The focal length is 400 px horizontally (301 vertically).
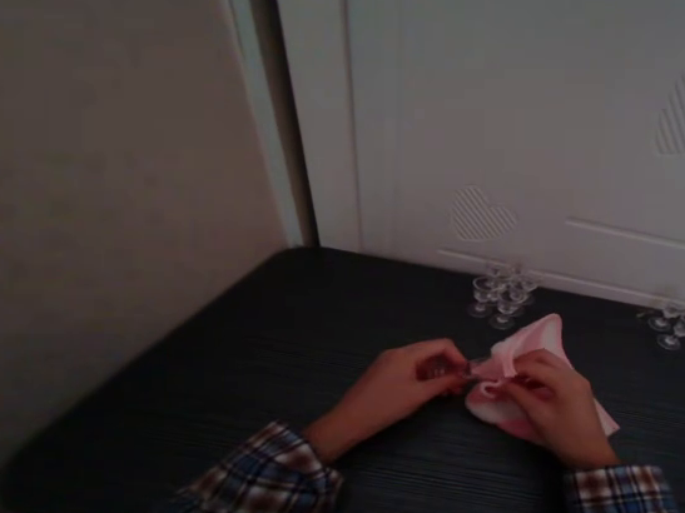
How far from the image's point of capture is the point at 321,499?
0.860ft

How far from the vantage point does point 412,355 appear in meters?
0.319

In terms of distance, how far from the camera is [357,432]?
0.973 ft

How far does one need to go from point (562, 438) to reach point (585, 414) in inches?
1.19

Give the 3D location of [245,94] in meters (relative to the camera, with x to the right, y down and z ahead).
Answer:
(-0.076, -0.193, 0.441)

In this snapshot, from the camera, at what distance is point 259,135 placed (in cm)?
47.7

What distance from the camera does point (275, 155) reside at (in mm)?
497

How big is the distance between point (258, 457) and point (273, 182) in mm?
370

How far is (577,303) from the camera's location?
0.456m

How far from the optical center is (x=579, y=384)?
26.1cm

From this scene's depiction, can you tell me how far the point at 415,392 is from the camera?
1.014ft

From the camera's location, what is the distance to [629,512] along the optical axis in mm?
188

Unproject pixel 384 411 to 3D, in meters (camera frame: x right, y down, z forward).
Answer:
(0.028, 0.156, 0.304)

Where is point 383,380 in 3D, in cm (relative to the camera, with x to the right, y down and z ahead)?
(2.9, 12.7, 31.4)

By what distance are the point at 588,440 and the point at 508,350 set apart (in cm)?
11.0
